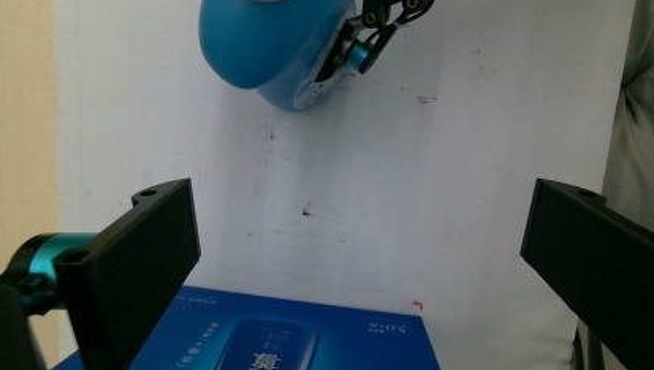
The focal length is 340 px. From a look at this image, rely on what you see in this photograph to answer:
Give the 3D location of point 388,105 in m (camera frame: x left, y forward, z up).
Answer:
(-0.054, 0.301, 0.070)

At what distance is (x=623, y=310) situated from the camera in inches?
2.68

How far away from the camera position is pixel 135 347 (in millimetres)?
69

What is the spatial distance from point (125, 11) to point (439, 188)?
32.3 centimetres

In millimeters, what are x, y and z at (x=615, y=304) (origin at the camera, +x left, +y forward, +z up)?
(-59, 70, -25)

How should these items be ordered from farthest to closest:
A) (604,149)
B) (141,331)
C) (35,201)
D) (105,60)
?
(35,201) > (105,60) > (604,149) > (141,331)

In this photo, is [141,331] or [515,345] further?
[515,345]

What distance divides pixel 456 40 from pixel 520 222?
0.556 feet

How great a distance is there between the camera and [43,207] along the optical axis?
13.67 inches

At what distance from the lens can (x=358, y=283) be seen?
321mm

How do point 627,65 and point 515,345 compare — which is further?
point 627,65

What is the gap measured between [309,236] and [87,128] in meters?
0.231

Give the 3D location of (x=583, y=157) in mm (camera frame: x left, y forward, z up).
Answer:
(-223, 295, 24)

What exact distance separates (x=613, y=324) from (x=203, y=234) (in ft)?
1.019

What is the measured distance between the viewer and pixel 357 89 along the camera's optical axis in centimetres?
30.1

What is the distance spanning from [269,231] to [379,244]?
10.2cm

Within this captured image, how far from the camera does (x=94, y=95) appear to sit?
1.042 ft

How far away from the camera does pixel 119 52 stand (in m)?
0.311

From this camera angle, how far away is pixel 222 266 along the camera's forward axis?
0.328m

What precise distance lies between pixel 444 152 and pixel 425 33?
103mm

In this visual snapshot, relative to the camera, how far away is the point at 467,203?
12.05 inches

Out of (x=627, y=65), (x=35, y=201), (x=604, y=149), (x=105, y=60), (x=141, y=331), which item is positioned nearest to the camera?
(x=141, y=331)

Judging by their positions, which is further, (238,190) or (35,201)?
(35,201)
